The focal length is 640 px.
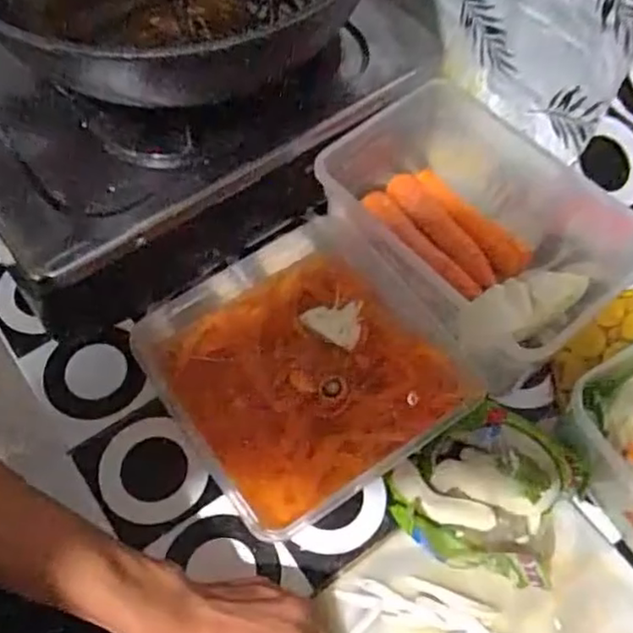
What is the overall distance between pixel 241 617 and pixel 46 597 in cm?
11.3

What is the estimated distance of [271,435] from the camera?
1.562ft

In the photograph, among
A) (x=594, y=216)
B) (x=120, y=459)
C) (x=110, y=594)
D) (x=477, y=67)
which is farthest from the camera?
(x=477, y=67)

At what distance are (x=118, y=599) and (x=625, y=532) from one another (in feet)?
1.17

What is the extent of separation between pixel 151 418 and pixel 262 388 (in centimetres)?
9.7

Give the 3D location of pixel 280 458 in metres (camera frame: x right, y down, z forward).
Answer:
(-0.027, 0.104, 0.465)

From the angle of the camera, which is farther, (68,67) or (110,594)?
(68,67)

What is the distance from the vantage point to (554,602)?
0.44 metres

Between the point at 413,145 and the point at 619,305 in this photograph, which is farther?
the point at 413,145

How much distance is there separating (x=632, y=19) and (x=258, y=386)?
1.258 ft

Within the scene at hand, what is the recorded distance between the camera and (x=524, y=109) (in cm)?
63.6

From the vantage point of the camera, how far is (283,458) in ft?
1.52

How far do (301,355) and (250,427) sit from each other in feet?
0.23

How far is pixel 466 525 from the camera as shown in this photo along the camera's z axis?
458mm

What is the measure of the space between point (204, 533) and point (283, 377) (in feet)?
0.44

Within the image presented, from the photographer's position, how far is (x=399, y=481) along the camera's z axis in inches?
18.48

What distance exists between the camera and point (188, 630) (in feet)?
1.18

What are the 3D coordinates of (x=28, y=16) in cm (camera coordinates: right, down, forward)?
(-17.1, -17.7, 39.7)

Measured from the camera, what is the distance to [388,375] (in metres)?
0.49

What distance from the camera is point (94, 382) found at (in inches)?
21.02

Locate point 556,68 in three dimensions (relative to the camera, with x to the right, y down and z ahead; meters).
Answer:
(0.207, -0.212, 0.584)

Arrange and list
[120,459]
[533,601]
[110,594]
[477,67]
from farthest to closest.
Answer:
[477,67] > [120,459] > [533,601] > [110,594]

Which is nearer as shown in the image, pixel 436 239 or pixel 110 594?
pixel 110 594
